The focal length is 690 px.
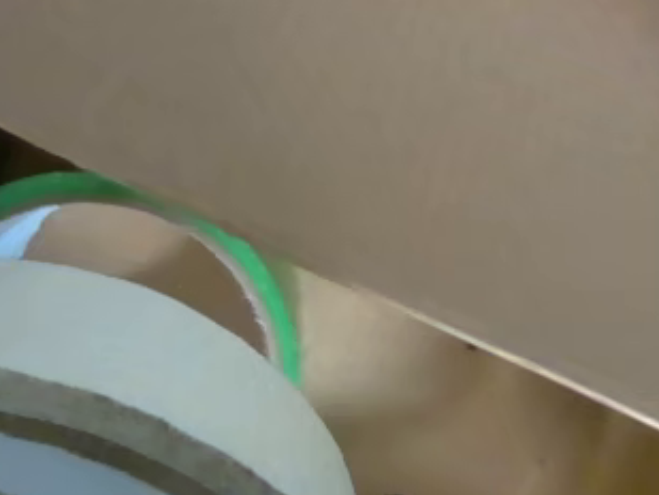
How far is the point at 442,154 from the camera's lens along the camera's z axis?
0.12 m

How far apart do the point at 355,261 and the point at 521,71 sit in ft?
0.19

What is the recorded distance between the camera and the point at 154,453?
0.213 ft

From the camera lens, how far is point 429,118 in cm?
12.0

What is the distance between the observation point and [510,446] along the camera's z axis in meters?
0.21

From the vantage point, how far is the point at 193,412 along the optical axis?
68 millimetres

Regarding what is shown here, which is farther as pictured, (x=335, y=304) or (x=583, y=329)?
(x=335, y=304)

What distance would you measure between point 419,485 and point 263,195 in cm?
14.6

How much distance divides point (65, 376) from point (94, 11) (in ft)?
0.21

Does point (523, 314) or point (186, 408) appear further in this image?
point (523, 314)

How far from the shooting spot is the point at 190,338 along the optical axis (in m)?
0.08

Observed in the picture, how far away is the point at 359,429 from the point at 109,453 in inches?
6.05

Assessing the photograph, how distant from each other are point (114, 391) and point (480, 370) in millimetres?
160

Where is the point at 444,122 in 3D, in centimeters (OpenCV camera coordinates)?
(2.0, -2.1, 12.1)

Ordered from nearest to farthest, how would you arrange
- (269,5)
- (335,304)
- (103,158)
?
(103,158), (269,5), (335,304)

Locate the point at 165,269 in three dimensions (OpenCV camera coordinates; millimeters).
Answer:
(-47, 7, 201)

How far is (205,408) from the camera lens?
7.0 cm

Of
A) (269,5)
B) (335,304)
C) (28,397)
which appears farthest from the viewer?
(335,304)

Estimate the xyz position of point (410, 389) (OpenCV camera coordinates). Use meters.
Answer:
(0.025, 0.043, 0.209)

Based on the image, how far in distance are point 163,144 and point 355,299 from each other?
11.1 cm

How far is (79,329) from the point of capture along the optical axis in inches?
2.81

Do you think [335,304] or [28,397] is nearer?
[28,397]

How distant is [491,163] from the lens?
0.396 feet
